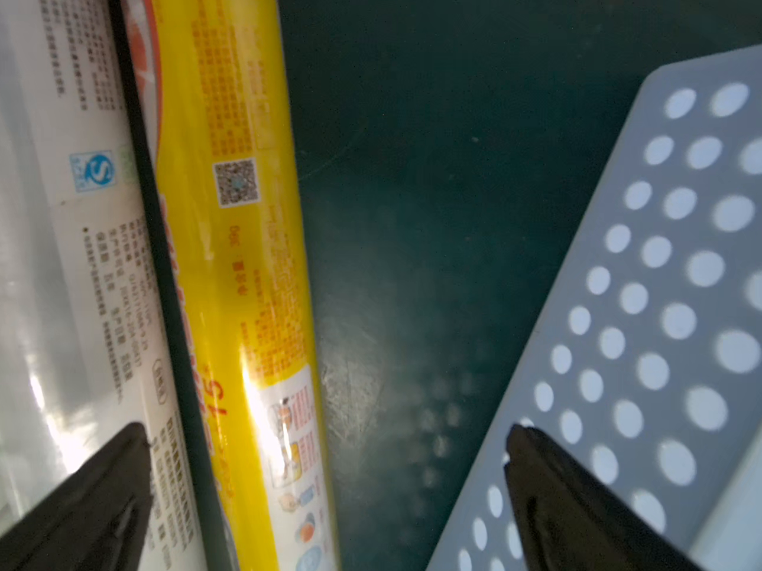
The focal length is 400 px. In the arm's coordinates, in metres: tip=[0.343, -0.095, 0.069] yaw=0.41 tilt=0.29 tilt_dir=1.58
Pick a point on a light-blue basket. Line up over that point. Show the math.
Light-blue basket: pixel (693, 311)
Going straight down, the gripper lands at: (324, 376)
Error right in the image ~ 0.098 m
Error up in the image ~ 0.026 m
Image right, in the arm's axes = (cos(yaw), sin(yaw)) = (cos(0.41), sin(0.41)) = (0.917, 0.399)
Image up, in the arm's axes = (-sin(yaw), cos(yaw)) = (-0.399, 0.917)
Move = error right * image right + error up * image up = 0.098 * (0.917, 0.399) + 0.026 * (-0.399, 0.917) = (0.079, 0.063) m
New position = tip + move = (0.343, -0.095) + (0.079, 0.063) = (0.422, -0.032) m
Length of the move = sqrt(0.079**2 + 0.063**2) = 0.101 m
Lined up before the move (within 0.02 m)? 0.101 >= 0.02, so no
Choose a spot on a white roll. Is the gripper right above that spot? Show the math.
White roll: pixel (17, 201)
Going straight down, the gripper lands at: (324, 376)
Error right in the image ~ -0.070 m
Error up in the image ~ 0.057 m
Image right, in the arm's axes = (cos(yaw), sin(yaw)) = (cos(0.41), sin(0.41)) = (0.917, 0.399)
Image up, in the arm's axes = (-sin(yaw), cos(yaw)) = (-0.399, 0.917)
Move = error right * image right + error up * image up = -0.070 * (0.917, 0.399) + 0.057 * (-0.399, 0.917) = (-0.087, 0.024) m
New position = tip + move = (0.343, -0.095) + (-0.087, 0.024) = (0.256, -0.071) m
Length of the move = sqrt((-0.087)**2 + 0.024**2) = 0.090 m
Lined up (within 0.02 m)? 0.090 >= 0.02, so no
